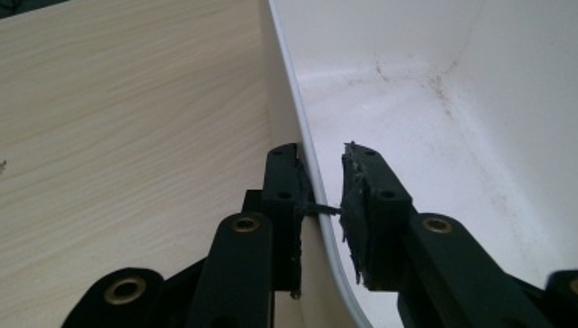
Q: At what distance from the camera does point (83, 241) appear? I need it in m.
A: around 0.223 m
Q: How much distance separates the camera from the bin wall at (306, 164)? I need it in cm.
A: around 9.8 cm
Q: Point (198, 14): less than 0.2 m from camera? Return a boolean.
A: false
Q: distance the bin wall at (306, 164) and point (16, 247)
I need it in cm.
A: around 22.7 cm
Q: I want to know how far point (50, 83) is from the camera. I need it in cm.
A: around 31.1 cm
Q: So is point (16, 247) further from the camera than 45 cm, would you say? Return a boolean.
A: false
